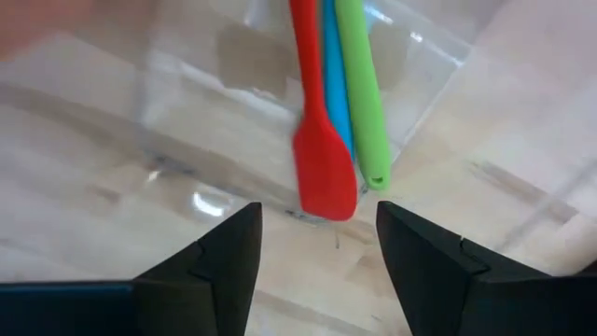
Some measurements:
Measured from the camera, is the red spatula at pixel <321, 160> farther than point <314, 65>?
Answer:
Yes
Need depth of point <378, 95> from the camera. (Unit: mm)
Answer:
152mm
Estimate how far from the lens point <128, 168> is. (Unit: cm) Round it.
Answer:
19cm
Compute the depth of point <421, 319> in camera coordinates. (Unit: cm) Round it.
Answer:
8cm
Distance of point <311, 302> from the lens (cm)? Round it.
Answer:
25cm
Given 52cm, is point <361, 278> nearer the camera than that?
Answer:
Yes
